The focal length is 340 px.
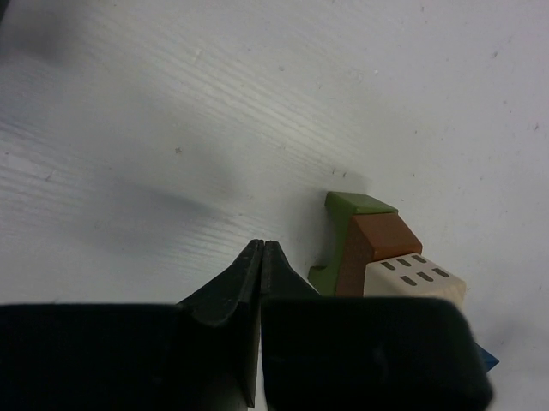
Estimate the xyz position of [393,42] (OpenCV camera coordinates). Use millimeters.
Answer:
(63, -92, 183)

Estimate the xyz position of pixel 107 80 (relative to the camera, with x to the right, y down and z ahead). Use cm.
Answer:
(-7.3, -5.4, 14.0)

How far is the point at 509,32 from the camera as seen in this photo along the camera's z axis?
8.28 inches

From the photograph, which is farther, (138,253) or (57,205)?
(138,253)

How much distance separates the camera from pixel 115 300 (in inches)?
6.71

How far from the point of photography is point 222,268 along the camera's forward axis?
0.188m

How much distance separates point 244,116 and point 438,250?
0.591ft

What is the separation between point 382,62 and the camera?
18.5cm

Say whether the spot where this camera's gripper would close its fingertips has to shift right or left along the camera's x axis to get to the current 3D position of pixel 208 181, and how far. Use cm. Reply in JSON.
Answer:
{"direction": "left", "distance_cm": 2.8}

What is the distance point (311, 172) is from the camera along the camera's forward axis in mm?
190

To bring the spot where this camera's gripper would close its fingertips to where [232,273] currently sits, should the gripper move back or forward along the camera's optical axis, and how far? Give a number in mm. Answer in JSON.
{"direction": "back", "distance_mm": 46}

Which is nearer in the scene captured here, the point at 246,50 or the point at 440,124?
the point at 246,50

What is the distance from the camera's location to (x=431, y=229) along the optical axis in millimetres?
241

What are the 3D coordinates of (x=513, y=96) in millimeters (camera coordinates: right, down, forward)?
(162, -78, 229)

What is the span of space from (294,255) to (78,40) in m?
0.149

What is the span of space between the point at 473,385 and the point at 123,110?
155 mm

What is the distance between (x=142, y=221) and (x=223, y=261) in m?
0.049

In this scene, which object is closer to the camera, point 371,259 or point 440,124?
point 371,259

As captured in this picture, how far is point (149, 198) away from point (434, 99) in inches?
6.94

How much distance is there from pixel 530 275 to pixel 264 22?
32.8 cm

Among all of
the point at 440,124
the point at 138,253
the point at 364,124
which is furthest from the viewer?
the point at 440,124

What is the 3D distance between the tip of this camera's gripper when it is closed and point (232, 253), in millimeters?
43

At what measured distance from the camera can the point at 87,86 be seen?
13.8cm

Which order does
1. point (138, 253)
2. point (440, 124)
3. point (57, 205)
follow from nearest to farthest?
point (57, 205)
point (138, 253)
point (440, 124)

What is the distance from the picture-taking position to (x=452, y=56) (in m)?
0.200

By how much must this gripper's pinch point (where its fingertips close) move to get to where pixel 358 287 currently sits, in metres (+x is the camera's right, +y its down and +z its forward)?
(0.047, 0.014, 0.016)

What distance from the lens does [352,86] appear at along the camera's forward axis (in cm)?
18.2
